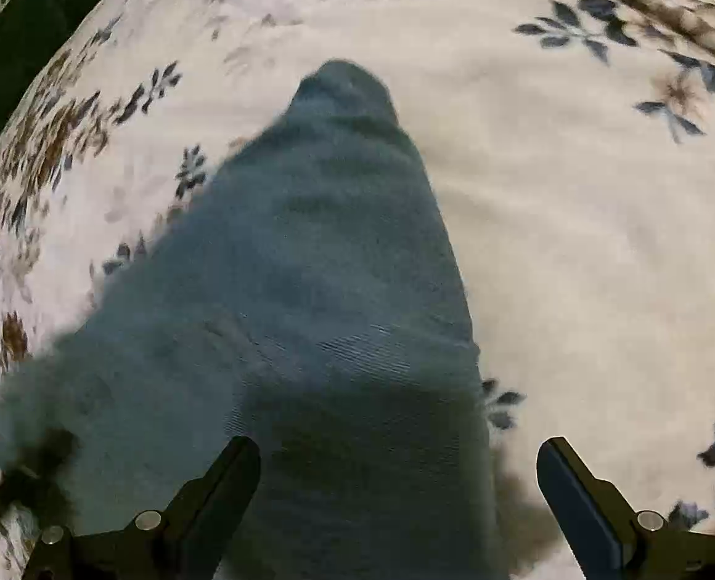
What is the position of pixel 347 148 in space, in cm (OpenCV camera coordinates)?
(-0.6, -6.4, 16.3)

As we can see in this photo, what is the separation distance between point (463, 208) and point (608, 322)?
0.263 feet

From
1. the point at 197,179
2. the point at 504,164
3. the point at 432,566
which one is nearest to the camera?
the point at 432,566

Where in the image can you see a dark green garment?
(49, 12)

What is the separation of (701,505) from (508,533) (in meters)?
0.101

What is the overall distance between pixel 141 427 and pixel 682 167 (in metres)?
0.326

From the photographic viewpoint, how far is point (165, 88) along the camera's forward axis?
26.6 centimetres

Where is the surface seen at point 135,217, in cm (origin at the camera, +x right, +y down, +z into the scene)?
(-16.4, -5.7, 24.3)

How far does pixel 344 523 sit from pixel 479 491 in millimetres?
57

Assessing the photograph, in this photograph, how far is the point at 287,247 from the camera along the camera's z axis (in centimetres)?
16.4

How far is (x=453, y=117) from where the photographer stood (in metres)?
0.170

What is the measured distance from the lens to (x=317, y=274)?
15.6 centimetres

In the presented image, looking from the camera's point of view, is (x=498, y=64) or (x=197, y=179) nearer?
(x=498, y=64)

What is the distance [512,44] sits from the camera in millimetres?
165

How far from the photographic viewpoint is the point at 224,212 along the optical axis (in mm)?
188

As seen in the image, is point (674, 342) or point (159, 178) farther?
point (159, 178)

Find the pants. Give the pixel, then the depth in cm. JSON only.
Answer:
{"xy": [302, 301], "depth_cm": 15.7}

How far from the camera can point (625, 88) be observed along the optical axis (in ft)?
0.463

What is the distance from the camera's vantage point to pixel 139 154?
0.257 metres
